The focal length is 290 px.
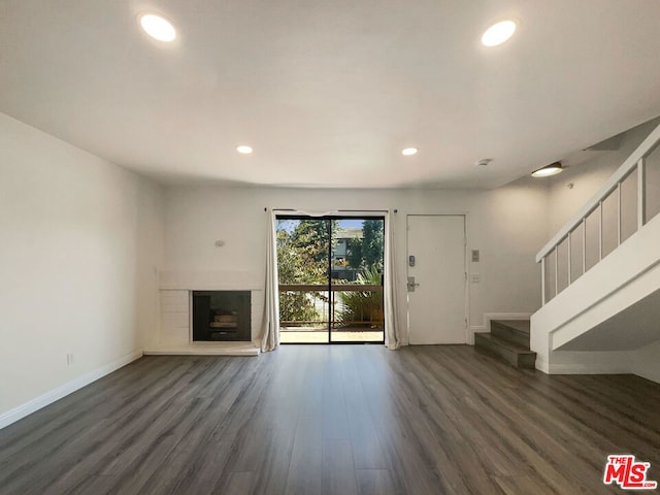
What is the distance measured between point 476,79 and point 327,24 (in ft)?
3.49

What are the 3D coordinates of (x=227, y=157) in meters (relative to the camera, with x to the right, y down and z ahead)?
(-1.18, -1.04, 3.33)

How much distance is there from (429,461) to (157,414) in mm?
2320

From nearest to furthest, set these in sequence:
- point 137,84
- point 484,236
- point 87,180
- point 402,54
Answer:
point 402,54
point 137,84
point 87,180
point 484,236

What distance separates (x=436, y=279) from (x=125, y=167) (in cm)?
486

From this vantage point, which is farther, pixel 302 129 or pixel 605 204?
pixel 605 204

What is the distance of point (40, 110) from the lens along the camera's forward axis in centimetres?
230

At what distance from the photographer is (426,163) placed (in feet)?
11.6

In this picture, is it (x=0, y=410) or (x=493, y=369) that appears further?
(x=493, y=369)

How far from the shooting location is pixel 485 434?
2281 millimetres

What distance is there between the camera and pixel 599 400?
2.85 metres

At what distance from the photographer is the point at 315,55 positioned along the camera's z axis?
164cm

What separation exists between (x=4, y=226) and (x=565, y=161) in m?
6.39

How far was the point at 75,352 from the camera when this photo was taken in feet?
10.1

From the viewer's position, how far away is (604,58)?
167 centimetres

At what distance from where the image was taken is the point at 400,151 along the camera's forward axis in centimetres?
313

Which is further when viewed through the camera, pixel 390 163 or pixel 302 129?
pixel 390 163

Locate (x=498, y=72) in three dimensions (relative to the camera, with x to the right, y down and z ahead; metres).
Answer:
(1.05, -1.09, 1.80)

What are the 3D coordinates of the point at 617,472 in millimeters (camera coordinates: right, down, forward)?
(1839, 1443, 1858)

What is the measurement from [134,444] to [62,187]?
8.35 feet

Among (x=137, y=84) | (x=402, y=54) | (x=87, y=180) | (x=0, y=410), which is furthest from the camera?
(x=87, y=180)

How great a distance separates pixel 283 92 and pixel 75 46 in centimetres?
114

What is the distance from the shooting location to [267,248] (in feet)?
15.5
